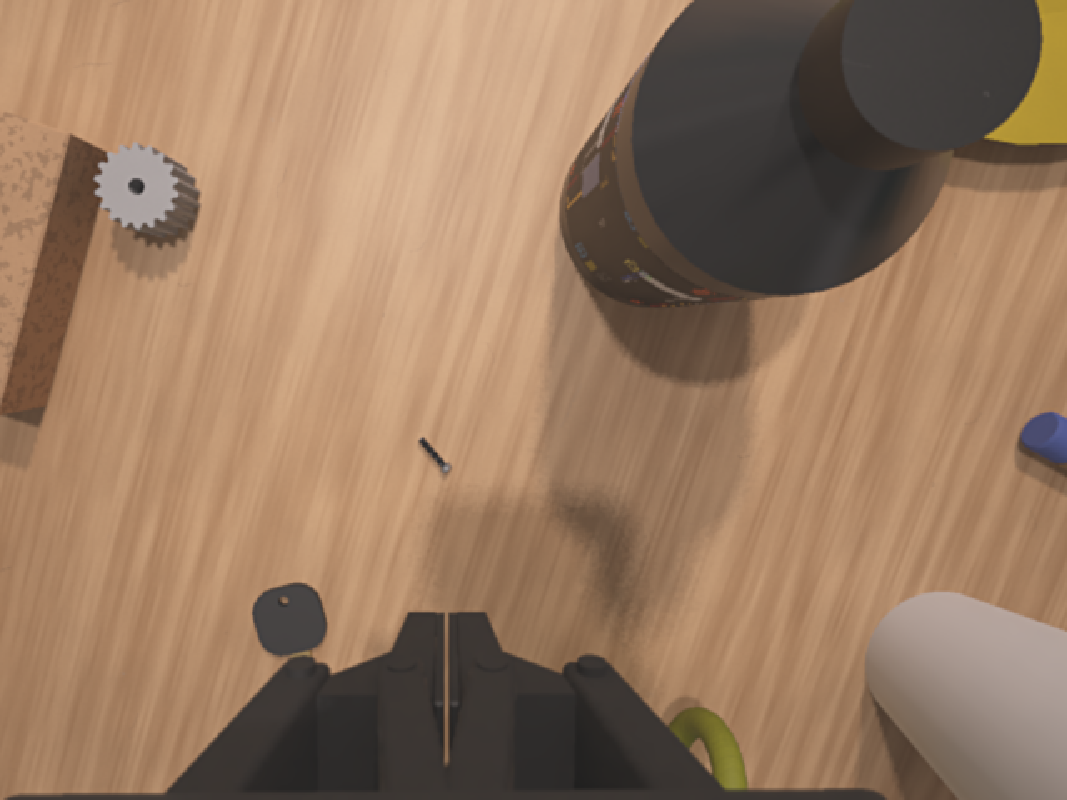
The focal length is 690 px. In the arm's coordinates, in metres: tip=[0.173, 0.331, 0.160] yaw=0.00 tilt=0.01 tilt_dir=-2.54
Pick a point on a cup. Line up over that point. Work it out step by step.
Cup: at (1019, 704)
Where the gripper would land: (450, 496)
Gap right in the image ≈ 0.162 m
Gap up in the image ≈ -0.042 m
Image right, in the arm's axes = (cos(yaw), sin(yaw)) = (cos(0.00), sin(0.00)) = (1.000, 0.000)
Image up, in the arm's axes = (-sin(yaw), cos(yaw)) = (0.000, 1.000)
Move = gap right × image right + gap up × image up = 0.162 × (1.000, 0.000) + (-0.042) × (0.000, 1.000) = (0.162, -0.042) m
Goal = tip + move = (0.173, 0.331) + (0.162, -0.042) = (0.335, 0.289) m
Distance to move = √(0.162² + (-0.042)²) = 0.167 m
Lined up to begin with (within 0.02 m)? 0.167 ≥ 0.02, so no
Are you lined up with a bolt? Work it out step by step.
Bolt: at (435, 455)
Where the gripper would land: (450, 496)
Gap right in the image ≈ -0.005 m
Gap up in the image ≈ 0.016 m
Image right, in the arm's axes = (cos(yaw), sin(yaw)) = (cos(0.00), sin(0.00)) = (1.000, 0.000)
Image up, in the arm's axes = (-sin(yaw), cos(yaw)) = (0.000, 1.000)
Move = gap right × image right + gap up × image up = -0.005 × (1.000, 0.000) + 0.016 × (0.000, 1.000) = (-0.005, 0.016) m
Goal = tip + move = (0.173, 0.331) + (-0.005, 0.016) = (0.168, 0.347) m
Distance to move = √((-0.005)² + 0.016²) = 0.017 m
Lined up (within 0.02 m)? 0.017 < 0.02, so yes
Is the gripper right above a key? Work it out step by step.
Key: at (290, 620)
Where the gripper would land: (450, 496)
Gap right in the image ≈ -0.060 m
Gap up in the image ≈ -0.047 m
Image right, in the arm's axes = (cos(yaw), sin(yaw)) = (cos(0.00), sin(0.00)) = (1.000, 0.000)
Image up, in the arm's axes = (-sin(yaw), cos(yaw)) = (0.000, 1.000)
Move = gap right × image right + gap up × image up = -0.060 × (1.000, 0.000) + (-0.047) × (0.000, 1.000) = (-0.060, -0.047) m
Goal = tip + move = (0.173, 0.331) + (-0.060, -0.047) = (0.113, 0.284) m
Distance to move = √((-0.060)² + (-0.047)²) = 0.076 m
Lined up (within 0.02 m)? 0.076 ≥ 0.02, so no
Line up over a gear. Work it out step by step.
Gear: at (147, 190)
Where the gripper would land: (450, 496)
Gap right in the image ≈ -0.100 m
Gap up in the image ≈ 0.109 m
Image right, in the arm's axes = (cos(yaw), sin(yaw)) = (cos(0.00), sin(0.00)) = (1.000, 0.000)
Image up, in the arm's axes = (-sin(yaw), cos(yaw)) = (0.000, 1.000)
Move = gap right × image right + gap up × image up = -0.100 × (1.000, 0.000) + 0.109 × (0.000, 1.000) = (-0.100, 0.109) m
Goal = tip + move = (0.173, 0.331) + (-0.100, 0.109) = (0.073, 0.440) m
Distance to move = √((-0.100)² + 0.109²) = 0.148 m
Lined up to begin with (within 0.02 m)? 0.148 ≥ 0.02, so no
